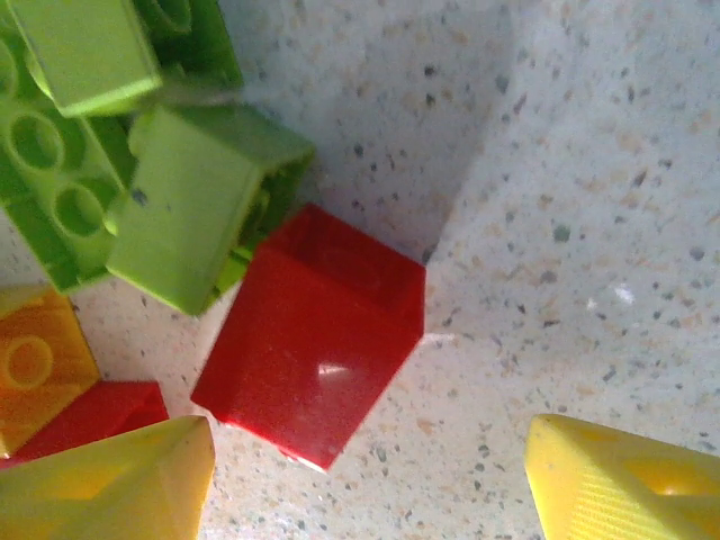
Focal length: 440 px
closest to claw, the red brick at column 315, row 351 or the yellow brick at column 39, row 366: the red brick
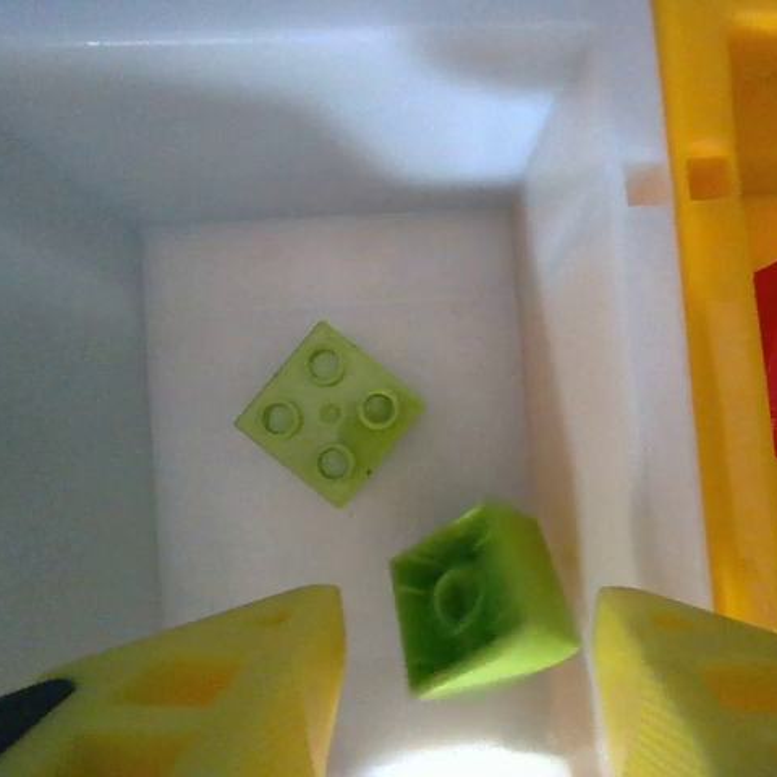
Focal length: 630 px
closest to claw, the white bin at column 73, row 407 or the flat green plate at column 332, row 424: the flat green plate
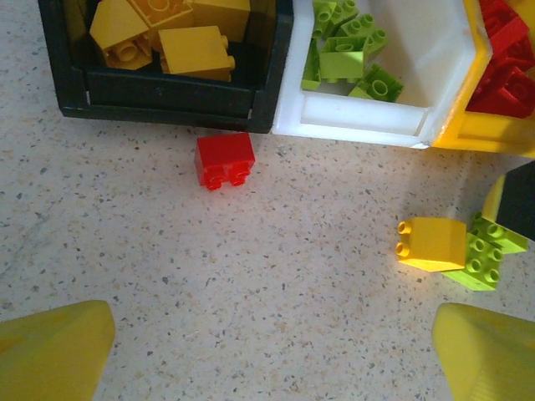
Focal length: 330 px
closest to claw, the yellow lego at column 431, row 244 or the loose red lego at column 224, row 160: the loose red lego
